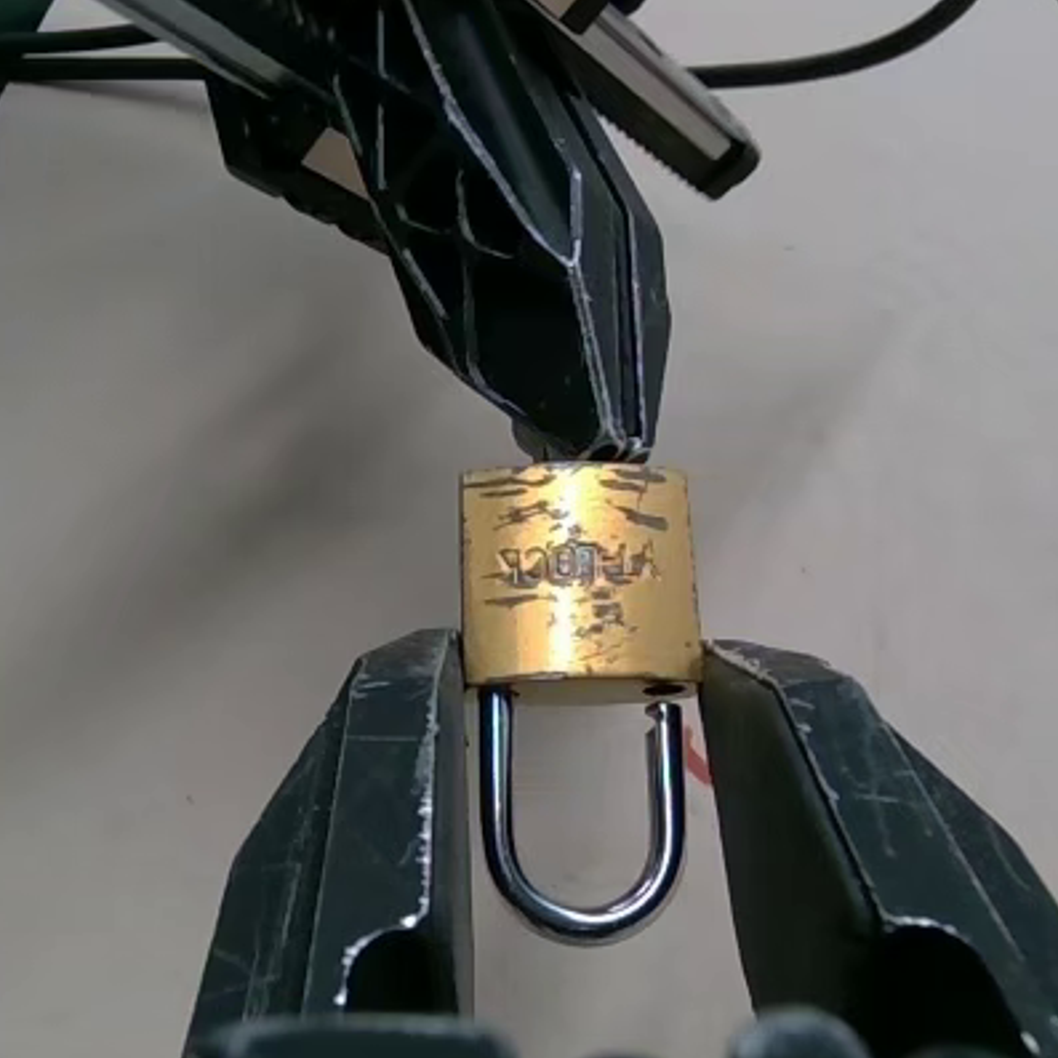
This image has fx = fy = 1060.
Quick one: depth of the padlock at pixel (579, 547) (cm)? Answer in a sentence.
The range from the camera to the padlock at pixel (579, 547) is 10.2 cm.
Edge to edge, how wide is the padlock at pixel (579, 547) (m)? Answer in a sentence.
The padlock at pixel (579, 547) has a width of 0.020 m.
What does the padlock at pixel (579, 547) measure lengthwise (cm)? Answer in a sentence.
From one end to the other, the padlock at pixel (579, 547) is roughly 4.7 cm.
